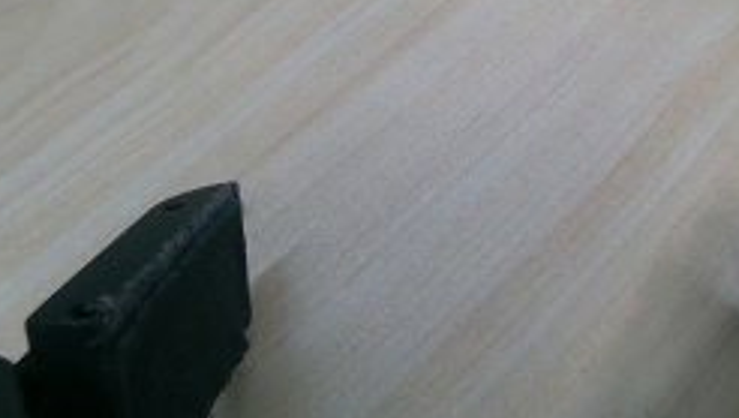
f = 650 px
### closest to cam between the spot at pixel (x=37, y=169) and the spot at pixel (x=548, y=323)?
spot at pixel (x=548, y=323)

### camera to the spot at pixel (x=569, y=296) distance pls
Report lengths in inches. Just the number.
4.1

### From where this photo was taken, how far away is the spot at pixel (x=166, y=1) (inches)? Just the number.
5.5

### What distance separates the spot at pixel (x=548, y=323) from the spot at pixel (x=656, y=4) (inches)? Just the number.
2.9

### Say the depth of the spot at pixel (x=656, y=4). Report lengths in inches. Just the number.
5.0

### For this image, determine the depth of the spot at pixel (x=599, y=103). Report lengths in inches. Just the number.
4.7

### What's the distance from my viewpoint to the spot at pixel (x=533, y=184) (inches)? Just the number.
4.4

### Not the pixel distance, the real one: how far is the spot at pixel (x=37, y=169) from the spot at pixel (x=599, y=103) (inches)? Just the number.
4.1

